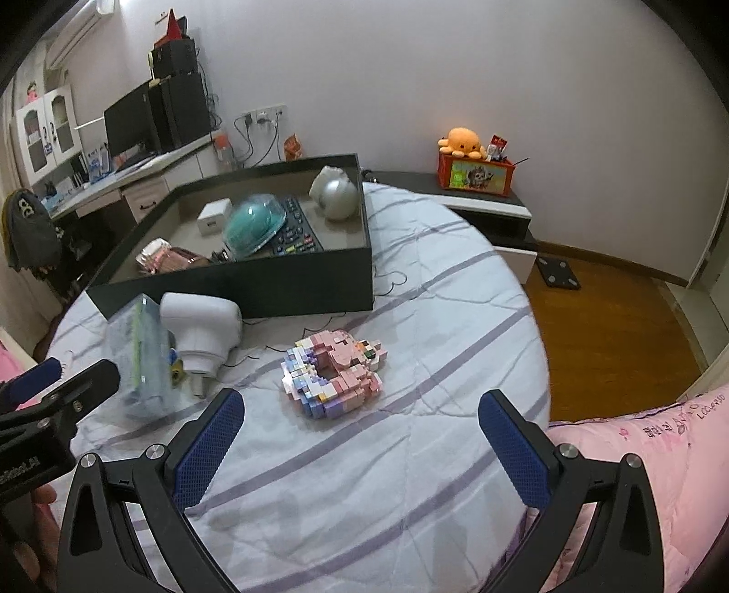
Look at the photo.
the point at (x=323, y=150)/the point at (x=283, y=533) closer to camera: the point at (x=283, y=533)
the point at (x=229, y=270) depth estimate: 17.5 centimetres
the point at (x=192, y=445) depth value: 6.7 centimetres
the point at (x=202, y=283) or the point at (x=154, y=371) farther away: the point at (x=202, y=283)
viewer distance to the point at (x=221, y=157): 114.1 centimetres
